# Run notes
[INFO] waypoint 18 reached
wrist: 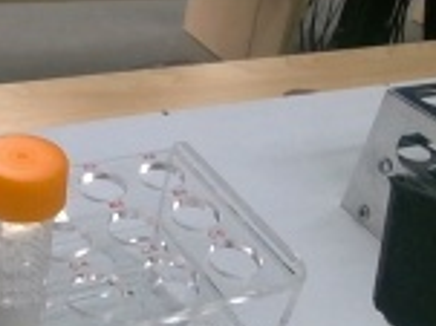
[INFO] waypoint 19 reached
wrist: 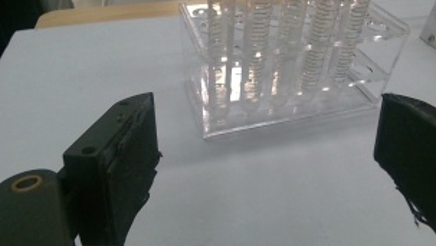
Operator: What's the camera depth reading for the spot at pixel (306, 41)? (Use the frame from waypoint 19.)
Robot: That's 8.2in.
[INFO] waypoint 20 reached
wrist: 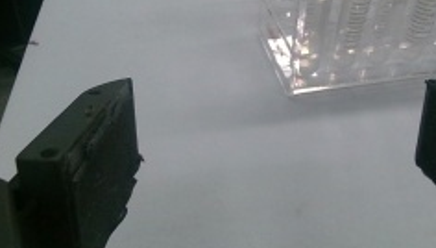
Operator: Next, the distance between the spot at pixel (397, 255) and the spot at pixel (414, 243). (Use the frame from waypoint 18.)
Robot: Estimated: 0.2in.
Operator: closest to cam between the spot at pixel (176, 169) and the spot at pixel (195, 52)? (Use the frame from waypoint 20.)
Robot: The closer one is the spot at pixel (176, 169).
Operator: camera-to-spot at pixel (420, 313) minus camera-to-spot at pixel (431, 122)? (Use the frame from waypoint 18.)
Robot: Roughly -8.6in.
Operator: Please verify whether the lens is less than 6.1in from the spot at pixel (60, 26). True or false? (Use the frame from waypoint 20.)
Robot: False.
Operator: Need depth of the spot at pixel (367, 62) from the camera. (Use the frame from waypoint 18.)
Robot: Its depth is about 24.5in.
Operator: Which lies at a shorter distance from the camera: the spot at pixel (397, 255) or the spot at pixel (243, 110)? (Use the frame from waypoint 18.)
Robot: The spot at pixel (397, 255) is closer to the camera.
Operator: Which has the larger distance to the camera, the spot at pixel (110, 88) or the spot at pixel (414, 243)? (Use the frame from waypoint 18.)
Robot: The spot at pixel (110, 88) lies farther out.
